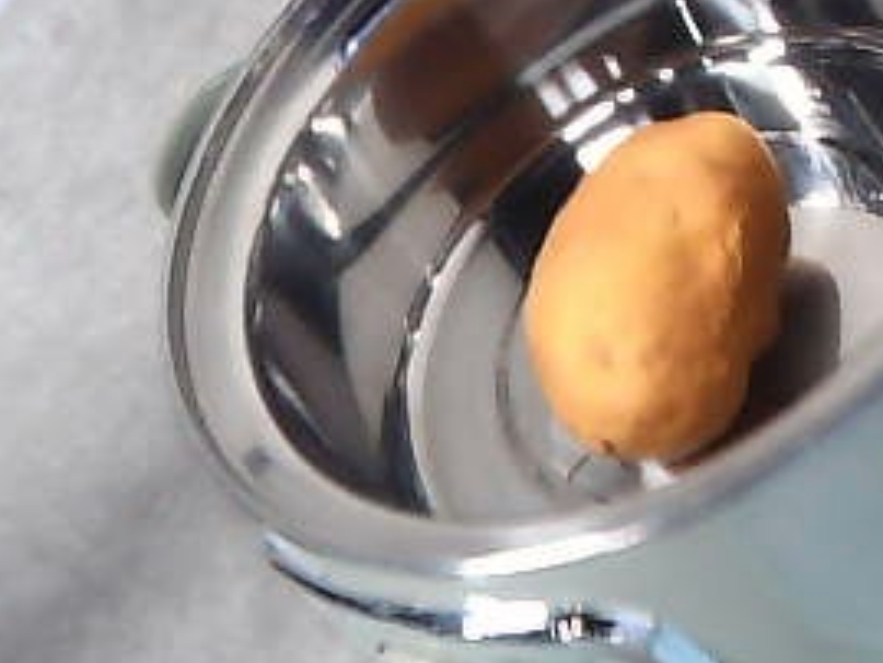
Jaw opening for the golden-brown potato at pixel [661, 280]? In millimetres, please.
The golden-brown potato at pixel [661, 280]: about 64 millimetres.
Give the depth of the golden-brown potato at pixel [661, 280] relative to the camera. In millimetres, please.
360 millimetres.
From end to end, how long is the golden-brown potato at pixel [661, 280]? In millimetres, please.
It measures roughly 94 millimetres.
